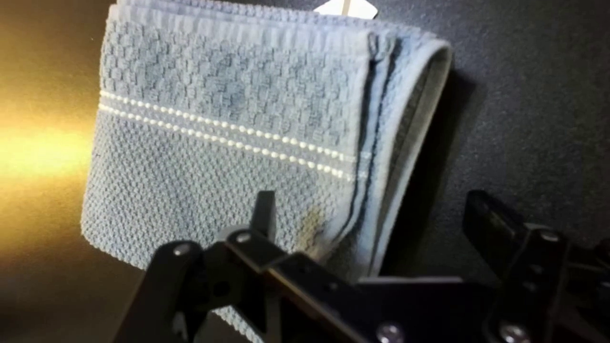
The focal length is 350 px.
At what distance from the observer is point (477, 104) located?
166 mm

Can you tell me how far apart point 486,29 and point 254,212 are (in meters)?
0.136

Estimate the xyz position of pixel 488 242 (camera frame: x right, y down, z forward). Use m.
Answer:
(0.073, 0.028, 0.140)

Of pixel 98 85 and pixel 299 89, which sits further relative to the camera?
pixel 98 85

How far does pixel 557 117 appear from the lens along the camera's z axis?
15.2cm

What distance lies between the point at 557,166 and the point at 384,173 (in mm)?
75

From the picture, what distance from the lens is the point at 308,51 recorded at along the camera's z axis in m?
0.160

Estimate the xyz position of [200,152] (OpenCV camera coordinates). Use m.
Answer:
(-0.058, -0.011, 0.192)

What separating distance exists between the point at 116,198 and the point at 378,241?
0.538 ft

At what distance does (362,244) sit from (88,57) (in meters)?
0.293

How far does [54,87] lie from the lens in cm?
33.3

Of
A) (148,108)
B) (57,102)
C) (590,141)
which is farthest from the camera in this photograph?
(57,102)

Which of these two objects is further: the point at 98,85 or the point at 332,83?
the point at 98,85

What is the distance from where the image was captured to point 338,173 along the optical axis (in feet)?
0.530

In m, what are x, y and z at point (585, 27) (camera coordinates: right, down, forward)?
(0.117, -0.061, 0.146)

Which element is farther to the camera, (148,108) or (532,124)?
(148,108)

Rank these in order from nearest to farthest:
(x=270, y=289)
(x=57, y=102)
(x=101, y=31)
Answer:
1. (x=270, y=289)
2. (x=101, y=31)
3. (x=57, y=102)

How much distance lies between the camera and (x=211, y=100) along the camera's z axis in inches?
7.34

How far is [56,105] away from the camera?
1.088 ft

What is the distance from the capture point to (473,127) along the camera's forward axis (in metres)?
0.167

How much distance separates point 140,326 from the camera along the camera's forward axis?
7.9 centimetres

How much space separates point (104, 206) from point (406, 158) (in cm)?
19.0

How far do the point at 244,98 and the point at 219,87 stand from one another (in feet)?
0.054
